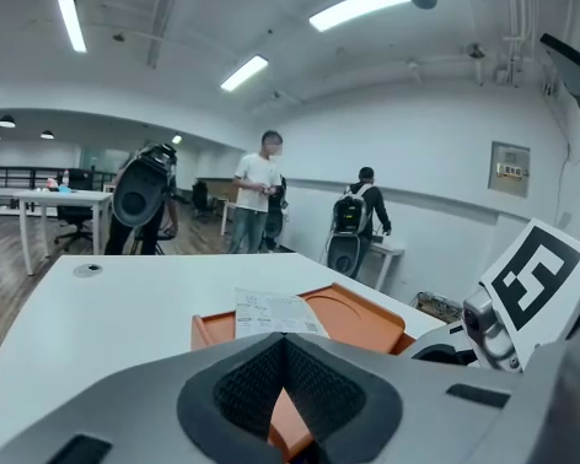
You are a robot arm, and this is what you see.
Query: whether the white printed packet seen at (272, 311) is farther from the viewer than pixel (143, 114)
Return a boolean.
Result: false
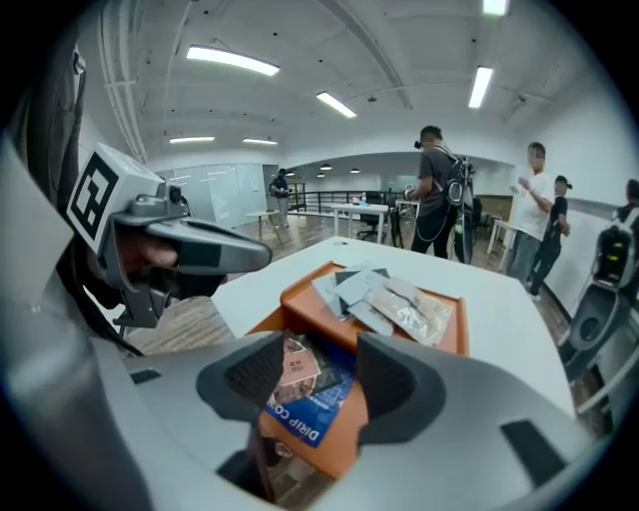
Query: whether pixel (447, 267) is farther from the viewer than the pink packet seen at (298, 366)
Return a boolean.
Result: true
